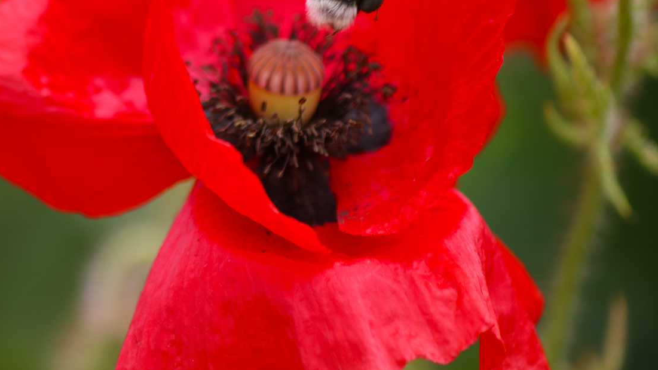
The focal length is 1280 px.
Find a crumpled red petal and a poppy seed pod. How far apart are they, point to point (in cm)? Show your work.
Crumpled red petal: pixel (56, 82), depth ≈ 16.5 cm
Poppy seed pod: pixel (285, 80), depth ≈ 17.0 cm
Gap in the image plane ≈ 3.0 cm
Depth gap = 17.0 − 16.5 = 0.5 cm
Distance = √(gap in the image plane² + depth gap²) = √(3.0² + 0.5²) = 3.0 cm
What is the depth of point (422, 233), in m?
0.15
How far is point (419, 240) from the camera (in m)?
0.15
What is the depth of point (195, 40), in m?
0.19
